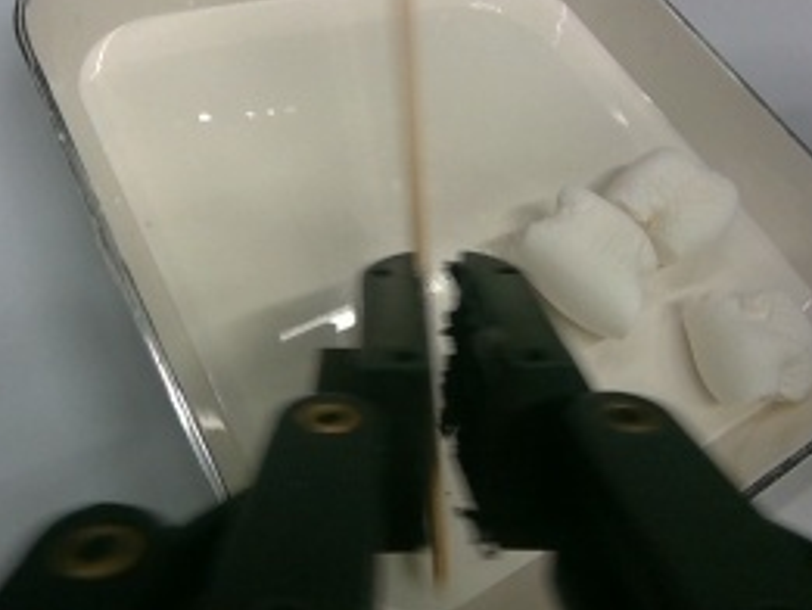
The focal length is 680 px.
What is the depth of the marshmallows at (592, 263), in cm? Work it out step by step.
Physical size ~ 2.5 cm
Edges: (545, 216), (640, 310)
Apparent size = sqrt((640 - 545)**2 + (310 - 216)**2) = 134 px
Depth = focal length * physical size / apparent size = 680 * 2.5 / 134 = 12.7 cm
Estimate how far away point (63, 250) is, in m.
0.12
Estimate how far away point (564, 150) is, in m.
0.16
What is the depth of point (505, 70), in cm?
17.1
